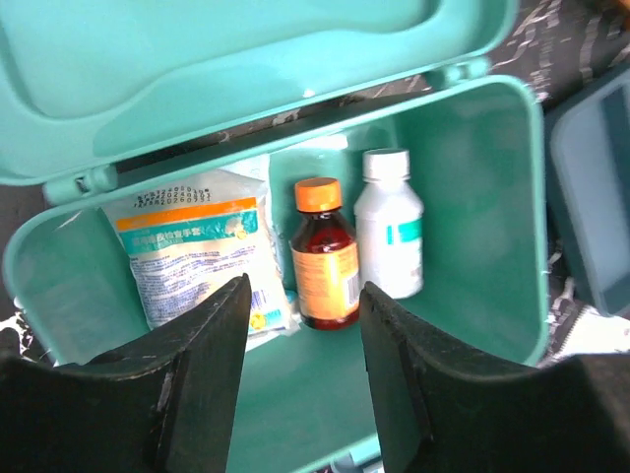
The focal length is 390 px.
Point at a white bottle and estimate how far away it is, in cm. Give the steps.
Position in the image: (388, 207)
Opposite edges: (356, 223), (420, 223)
Span in the image = 420 − 356 = 64 px
Real span ≈ 4.2 cm
Depth = focal length × real span ÷ span in the image = 390 × 4.2 ÷ 64 = 25.6 cm
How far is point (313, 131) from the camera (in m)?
0.141
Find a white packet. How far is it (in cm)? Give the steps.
Position in the image: (195, 232)
Opposite edges: (132, 271), (271, 245)
Span in the image = √((271 − 132)² + (271 − 245)²) = 141 px
Real span ≈ 8.3 cm
Depth = focal length × real span ÷ span in the image = 390 × 8.3 ÷ 141 = 23.0 cm
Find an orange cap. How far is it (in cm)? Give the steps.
Position in the image: (318, 194)
Opposite edges: (295, 197), (340, 192)
Span in the image = √((340 − 295)² + (197 − 192)²) = 45 px
Real span ≈ 2.9 cm
Depth = focal length × real span ÷ span in the image = 390 × 2.9 ÷ 45 = 25.1 cm
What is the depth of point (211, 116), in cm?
13.9
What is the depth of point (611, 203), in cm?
35.6
